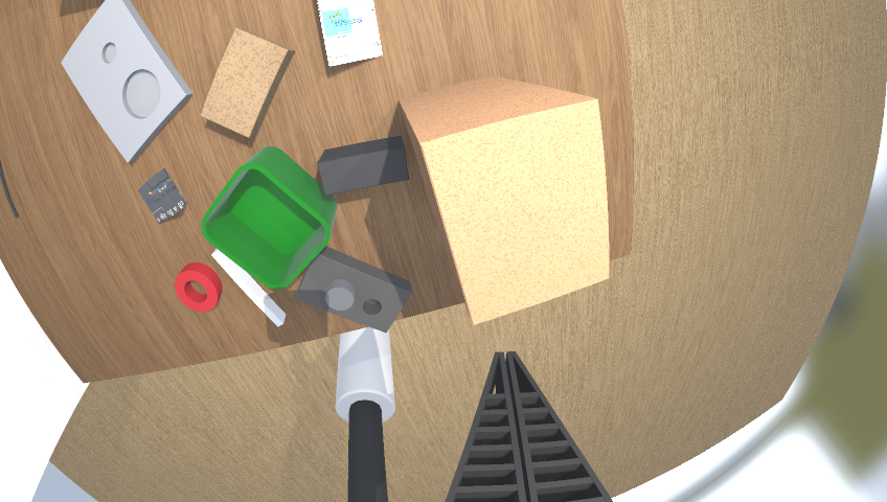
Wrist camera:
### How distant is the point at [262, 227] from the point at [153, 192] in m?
0.136

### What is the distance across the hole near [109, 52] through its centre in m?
0.022

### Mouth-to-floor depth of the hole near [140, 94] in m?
0.008

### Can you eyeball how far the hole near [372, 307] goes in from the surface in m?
0.021

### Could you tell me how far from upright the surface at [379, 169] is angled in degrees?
90

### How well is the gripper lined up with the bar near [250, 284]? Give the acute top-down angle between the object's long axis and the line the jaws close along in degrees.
62

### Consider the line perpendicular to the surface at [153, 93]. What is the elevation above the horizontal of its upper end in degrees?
90

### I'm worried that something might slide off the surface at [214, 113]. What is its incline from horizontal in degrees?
0

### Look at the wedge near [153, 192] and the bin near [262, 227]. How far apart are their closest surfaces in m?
0.049

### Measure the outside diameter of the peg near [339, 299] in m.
0.031

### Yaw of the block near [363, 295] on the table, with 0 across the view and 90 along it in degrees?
31

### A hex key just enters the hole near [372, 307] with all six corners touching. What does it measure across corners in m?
0.022

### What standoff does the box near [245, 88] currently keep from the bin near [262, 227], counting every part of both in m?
0.017

